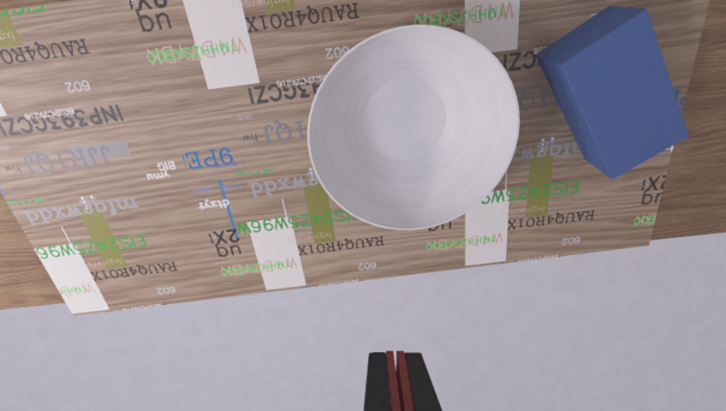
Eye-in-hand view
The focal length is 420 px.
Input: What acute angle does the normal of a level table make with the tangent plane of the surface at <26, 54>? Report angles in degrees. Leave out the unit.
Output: 90
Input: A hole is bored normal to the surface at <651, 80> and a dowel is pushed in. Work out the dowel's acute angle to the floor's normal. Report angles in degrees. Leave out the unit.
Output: 0
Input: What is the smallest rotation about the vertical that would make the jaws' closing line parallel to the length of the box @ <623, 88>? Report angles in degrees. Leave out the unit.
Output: 55
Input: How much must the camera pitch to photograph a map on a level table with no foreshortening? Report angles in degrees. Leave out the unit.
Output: 28
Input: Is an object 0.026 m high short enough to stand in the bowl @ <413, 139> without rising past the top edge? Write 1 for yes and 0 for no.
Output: 1
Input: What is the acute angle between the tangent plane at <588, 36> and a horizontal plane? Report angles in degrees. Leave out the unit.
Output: 90
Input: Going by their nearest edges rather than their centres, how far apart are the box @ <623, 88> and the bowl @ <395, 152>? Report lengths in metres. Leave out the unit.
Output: 0.037
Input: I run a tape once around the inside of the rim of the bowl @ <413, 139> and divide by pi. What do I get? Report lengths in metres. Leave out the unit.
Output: 0.158
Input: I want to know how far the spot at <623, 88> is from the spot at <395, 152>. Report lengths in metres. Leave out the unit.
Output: 0.181
